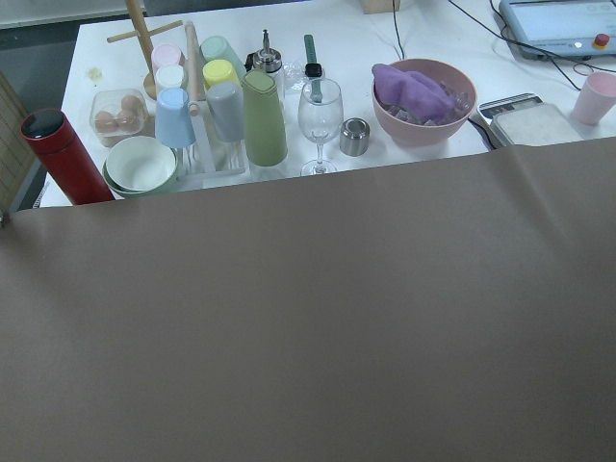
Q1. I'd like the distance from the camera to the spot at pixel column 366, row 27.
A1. 1.122 m.

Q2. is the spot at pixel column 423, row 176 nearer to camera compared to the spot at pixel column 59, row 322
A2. No.

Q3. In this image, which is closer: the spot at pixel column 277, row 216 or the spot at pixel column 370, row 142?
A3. The spot at pixel column 277, row 216.

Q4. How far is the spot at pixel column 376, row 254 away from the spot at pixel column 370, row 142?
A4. 0.335 m.

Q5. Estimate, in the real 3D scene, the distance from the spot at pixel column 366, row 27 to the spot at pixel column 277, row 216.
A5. 0.687 m.

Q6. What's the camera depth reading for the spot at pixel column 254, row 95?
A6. 0.647 m.

